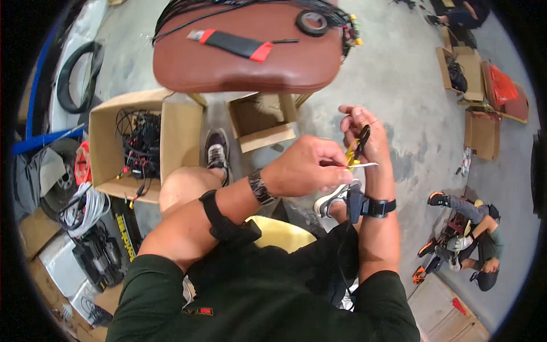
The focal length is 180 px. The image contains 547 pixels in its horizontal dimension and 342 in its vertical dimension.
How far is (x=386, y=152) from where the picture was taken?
278mm

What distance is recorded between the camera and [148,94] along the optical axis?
44.7 centimetres

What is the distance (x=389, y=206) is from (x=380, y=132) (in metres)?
0.143

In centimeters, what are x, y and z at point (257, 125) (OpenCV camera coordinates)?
(-8.2, -19.1, 67.4)

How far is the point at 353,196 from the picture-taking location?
1.041ft

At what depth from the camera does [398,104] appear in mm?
751

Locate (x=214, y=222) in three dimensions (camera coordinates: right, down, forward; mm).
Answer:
(-89, 69, 231)

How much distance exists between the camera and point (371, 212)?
1.007 feet

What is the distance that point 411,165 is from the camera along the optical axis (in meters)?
0.857

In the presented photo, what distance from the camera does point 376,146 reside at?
27.1 centimetres

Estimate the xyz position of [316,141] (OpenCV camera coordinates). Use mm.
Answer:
(50, -42, 222)

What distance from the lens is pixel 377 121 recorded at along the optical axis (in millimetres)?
282

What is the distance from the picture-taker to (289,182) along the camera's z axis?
0.713 feet

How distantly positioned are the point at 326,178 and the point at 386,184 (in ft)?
0.524

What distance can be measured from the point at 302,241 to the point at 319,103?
0.585 m
